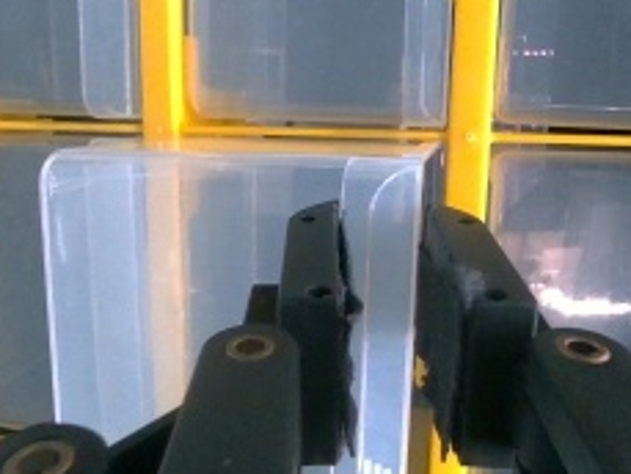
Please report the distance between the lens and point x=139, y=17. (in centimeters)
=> 18.3
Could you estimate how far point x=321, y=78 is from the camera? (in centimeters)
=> 18.0
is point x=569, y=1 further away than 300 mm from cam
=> No.
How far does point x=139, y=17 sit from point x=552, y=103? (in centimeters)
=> 12.7
